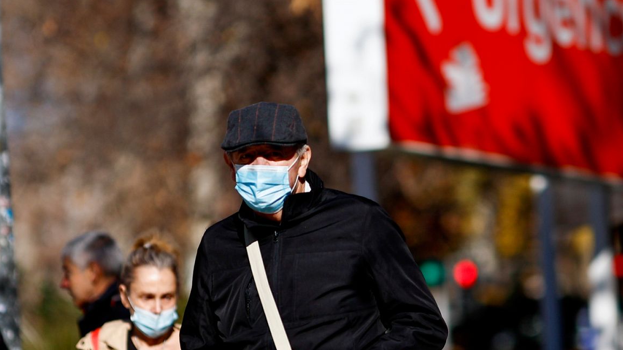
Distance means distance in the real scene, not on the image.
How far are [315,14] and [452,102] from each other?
15.5m

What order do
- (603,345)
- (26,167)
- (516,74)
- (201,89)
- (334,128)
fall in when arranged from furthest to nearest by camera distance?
(26,167) → (201,89) → (603,345) → (516,74) → (334,128)

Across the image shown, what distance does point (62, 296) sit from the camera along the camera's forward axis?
2295 cm

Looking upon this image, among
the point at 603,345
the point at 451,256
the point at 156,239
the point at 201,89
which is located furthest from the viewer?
the point at 451,256

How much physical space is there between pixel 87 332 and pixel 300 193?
2.78m

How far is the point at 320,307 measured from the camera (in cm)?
669

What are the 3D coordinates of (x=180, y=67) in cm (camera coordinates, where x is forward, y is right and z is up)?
(3247, -179, 147)

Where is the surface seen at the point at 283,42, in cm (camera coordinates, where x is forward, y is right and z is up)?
(3215, -38, 179)

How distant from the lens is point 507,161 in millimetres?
17831

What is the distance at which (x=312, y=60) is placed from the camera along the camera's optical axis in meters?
32.0

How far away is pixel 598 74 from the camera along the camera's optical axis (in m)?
20.8

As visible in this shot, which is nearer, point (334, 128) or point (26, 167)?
point (334, 128)

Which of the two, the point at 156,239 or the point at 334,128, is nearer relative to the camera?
the point at 156,239

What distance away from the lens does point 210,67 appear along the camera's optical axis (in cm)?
3062

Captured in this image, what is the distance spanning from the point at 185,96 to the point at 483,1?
1560cm

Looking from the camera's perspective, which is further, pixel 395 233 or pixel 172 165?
pixel 172 165

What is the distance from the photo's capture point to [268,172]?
683 centimetres

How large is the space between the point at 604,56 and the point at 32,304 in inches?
257

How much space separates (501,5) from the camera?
1795 centimetres

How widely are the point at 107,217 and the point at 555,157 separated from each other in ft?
62.7

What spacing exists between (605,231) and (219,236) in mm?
17997

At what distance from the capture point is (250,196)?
6.82 meters

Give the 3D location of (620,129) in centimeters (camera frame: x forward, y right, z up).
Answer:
(2137, 278, 41)
